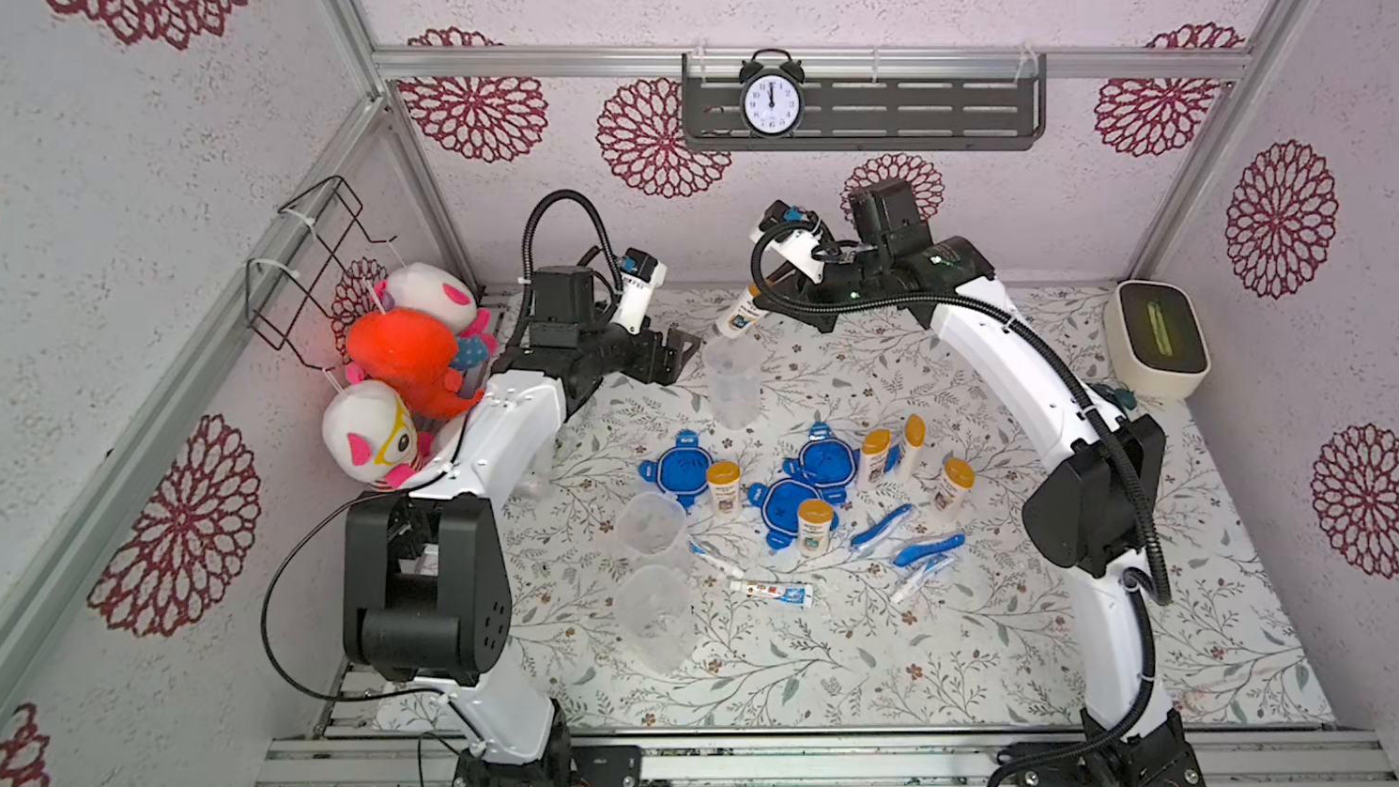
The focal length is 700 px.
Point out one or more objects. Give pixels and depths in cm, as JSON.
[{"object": "yellow cap bottle", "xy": [724, 475], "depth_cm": 86.9}, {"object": "red white toothpaste tube", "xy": [788, 595], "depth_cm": 87.6}, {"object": "slim yellow cap tube", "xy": [914, 424], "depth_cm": 91.9}, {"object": "black alarm clock on shelf", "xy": [773, 83], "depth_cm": 90.6}, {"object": "black wire basket", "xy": [286, 299], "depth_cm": 76.9}, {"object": "wrapped toothbrush", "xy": [915, 580], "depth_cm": 89.0}]
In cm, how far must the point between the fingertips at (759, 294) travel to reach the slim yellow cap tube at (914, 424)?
27.1
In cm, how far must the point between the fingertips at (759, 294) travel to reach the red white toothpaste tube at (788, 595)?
37.8
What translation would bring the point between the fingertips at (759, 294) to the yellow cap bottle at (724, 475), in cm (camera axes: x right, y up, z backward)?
-4.4, -22.4, -2.2
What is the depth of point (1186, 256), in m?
1.154
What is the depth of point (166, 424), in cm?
60.9
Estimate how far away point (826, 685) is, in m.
0.822
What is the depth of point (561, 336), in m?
0.707
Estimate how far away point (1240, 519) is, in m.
0.956
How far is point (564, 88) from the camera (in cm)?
99.6
